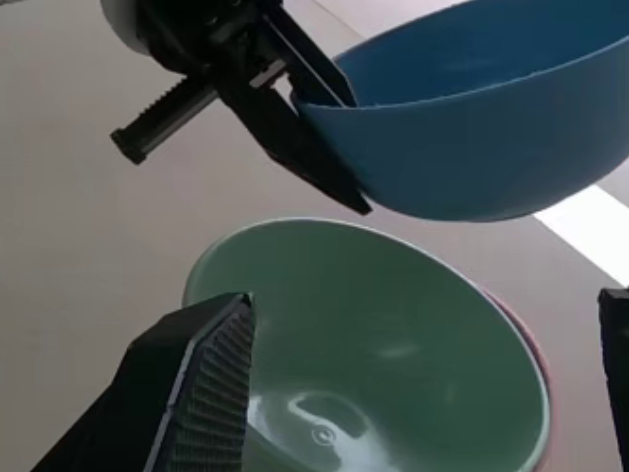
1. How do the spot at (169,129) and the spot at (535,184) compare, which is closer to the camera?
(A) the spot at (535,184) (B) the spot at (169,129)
(A) the spot at (535,184)
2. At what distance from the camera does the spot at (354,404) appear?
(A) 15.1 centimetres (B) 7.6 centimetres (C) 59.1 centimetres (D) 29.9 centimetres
(D) 29.9 centimetres
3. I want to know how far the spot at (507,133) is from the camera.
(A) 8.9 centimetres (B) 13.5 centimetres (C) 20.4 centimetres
(C) 20.4 centimetres
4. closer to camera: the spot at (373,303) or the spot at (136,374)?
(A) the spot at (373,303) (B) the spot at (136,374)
(B) the spot at (136,374)
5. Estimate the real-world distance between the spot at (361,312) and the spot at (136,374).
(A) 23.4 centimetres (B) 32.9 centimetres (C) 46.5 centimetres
(A) 23.4 centimetres
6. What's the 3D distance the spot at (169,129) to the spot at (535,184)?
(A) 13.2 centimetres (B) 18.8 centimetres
(A) 13.2 centimetres
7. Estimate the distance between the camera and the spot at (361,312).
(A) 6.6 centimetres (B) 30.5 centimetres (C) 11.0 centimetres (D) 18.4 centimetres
(B) 30.5 centimetres
